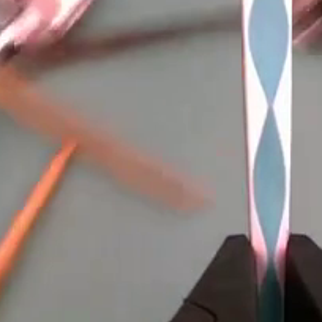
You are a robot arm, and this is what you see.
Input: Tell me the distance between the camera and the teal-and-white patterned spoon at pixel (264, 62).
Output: approx. 9.3 centimetres
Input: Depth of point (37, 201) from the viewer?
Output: approx. 20.6 centimetres
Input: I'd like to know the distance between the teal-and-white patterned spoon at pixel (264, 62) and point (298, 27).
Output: approx. 14.5 centimetres
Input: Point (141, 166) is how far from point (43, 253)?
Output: approx. 5.1 centimetres
